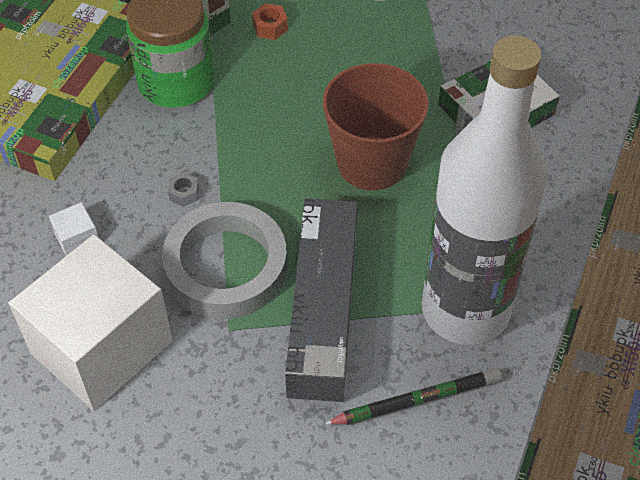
Prompt: how far away is the jar seen at 170,50 from the camera in this shot
(A) 39.4 in
(B) 81.5 in
Response: (A)

Prompt: Checking: how far is the bottle seen at 486,205 from my camera right now?
(A) 119.0 in
(B) 236.8 in
(C) 30.0 in
(D) 59.8 in
Response: (C)

Prompt: How much more depth does the cup seen at 374,115 have than the surface at 49,311?
(A) 4.0 in
(B) 12.7 in
(C) 7.1 in
(D) 2.3 in
Response: (C)

Prompt: what depth is the marker seen at 417,397 at
(A) 56.6 in
(B) 21.1 in
(C) 34.6 in
(D) 12.9 in
Response: (C)

Prompt: Estimate the distance between the camera and the surface at 438,95.
(A) 8.8 in
(B) 19.3 in
(C) 42.4 in
Response: (C)

Prompt: Work out how far the surface at 290,394 is from the marker seen at 417,397.
(A) 2.0 in
(B) 4.0 in
Response: (B)

Prompt: Report the depth value at the surface at 204,207.
(A) 38.1 in
(B) 79.0 in
Response: (A)

